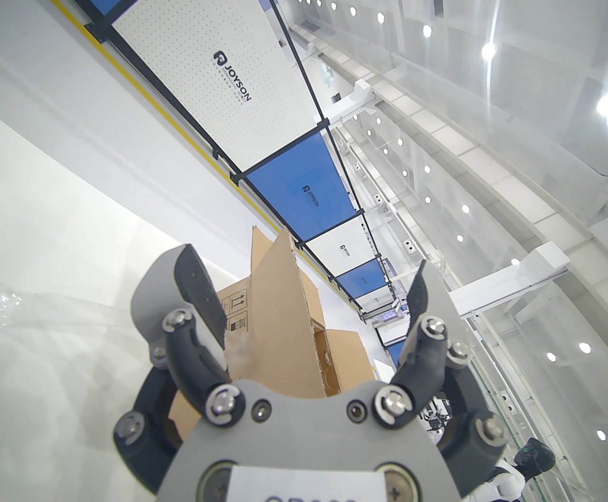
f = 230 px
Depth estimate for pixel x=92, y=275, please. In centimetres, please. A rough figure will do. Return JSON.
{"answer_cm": 30}
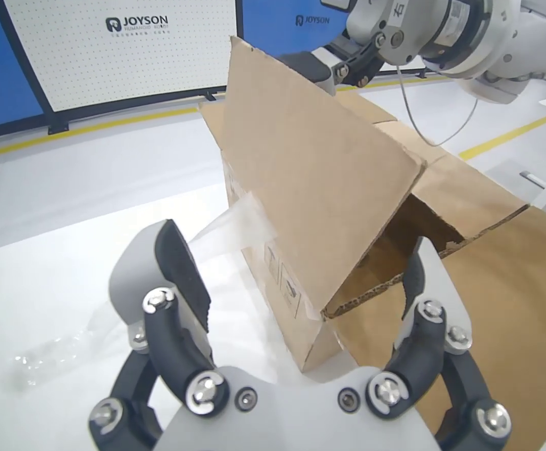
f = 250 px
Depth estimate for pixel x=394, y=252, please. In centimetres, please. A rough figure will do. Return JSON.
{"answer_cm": 39}
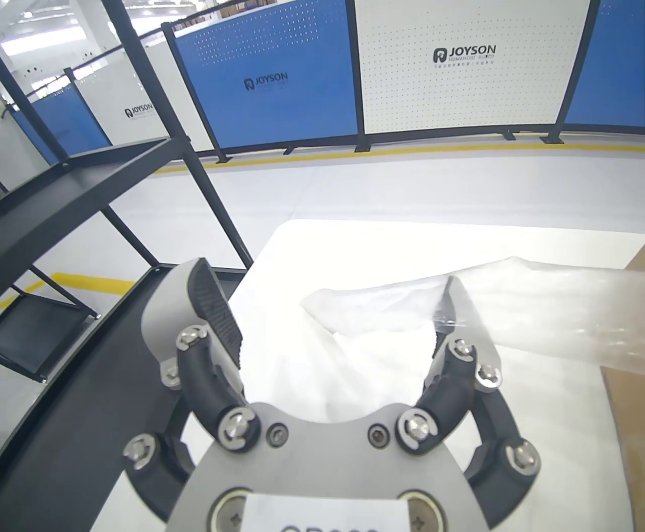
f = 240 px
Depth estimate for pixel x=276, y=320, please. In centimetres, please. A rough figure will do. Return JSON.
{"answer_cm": 28}
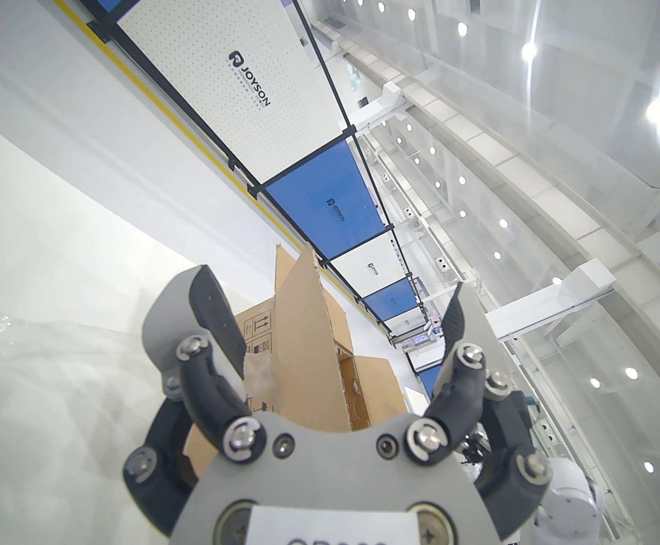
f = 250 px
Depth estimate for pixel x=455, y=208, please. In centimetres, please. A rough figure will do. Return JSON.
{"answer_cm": 882}
